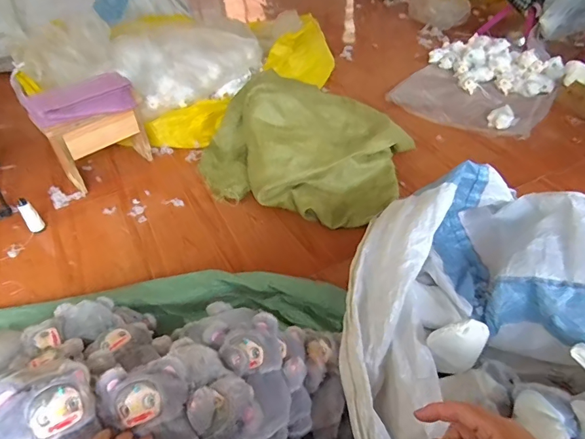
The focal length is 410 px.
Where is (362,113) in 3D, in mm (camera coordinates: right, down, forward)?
(236, -357, 1403)

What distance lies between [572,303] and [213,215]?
0.897m

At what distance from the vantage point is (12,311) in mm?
982

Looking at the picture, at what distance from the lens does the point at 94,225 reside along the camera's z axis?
1.190 meters

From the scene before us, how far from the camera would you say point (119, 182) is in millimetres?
1334

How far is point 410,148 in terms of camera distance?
142.3 cm

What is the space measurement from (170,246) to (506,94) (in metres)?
1.382

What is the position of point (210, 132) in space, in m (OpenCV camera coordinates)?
(-0.284, -0.304, 1.436)

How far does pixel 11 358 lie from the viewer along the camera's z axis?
2.662ft

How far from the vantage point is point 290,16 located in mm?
1822

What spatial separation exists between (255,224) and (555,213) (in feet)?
2.367

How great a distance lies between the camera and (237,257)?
1.090 meters

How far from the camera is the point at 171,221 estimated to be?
3.987 feet

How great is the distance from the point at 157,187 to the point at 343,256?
2.081 feet

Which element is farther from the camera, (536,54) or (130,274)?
(536,54)

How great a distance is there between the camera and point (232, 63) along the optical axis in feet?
5.094

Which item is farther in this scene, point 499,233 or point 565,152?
point 565,152

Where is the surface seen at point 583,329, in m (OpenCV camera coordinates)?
(0.507, 0.191, 0.729)

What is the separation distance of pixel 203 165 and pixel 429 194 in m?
0.797

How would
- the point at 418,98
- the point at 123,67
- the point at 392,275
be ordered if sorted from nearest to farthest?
1. the point at 392,275
2. the point at 123,67
3. the point at 418,98

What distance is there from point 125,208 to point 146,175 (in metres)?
0.165

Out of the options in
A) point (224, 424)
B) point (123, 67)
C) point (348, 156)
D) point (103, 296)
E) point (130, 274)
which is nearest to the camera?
point (224, 424)
